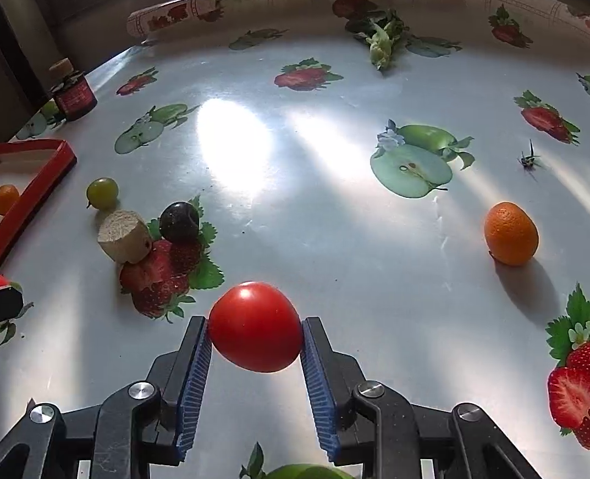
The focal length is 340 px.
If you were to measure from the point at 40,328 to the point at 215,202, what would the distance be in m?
0.16

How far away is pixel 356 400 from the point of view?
0.08 m

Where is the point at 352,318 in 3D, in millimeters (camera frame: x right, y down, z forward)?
(30, 40, 169)

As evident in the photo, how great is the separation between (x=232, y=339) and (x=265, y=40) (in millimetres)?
481

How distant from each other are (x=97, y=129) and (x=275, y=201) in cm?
28.9

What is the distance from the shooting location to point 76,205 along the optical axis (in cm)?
26.2

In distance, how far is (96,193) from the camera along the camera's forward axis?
0.24 m

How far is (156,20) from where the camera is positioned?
48.2 centimetres

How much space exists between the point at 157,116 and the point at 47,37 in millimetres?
1911

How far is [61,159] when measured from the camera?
0.29 metres

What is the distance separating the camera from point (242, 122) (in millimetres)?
298

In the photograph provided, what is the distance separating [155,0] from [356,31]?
4.606 feet

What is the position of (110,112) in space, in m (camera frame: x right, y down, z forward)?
(-0.244, -0.174, 0.384)

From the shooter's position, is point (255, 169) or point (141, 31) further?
point (141, 31)

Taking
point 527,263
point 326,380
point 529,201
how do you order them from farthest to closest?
point 529,201 → point 527,263 → point 326,380

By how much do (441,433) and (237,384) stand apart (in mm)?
110

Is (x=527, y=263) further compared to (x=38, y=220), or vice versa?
(x=38, y=220)

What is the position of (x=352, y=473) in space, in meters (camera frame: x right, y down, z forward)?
(0.028, 0.101, 0.120)

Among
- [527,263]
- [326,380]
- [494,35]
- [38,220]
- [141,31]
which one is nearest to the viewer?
[326,380]

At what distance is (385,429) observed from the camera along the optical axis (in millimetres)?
67

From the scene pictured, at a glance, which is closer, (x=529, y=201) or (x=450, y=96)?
(x=529, y=201)

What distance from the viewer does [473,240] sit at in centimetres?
18.7

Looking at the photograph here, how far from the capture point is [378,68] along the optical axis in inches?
13.33
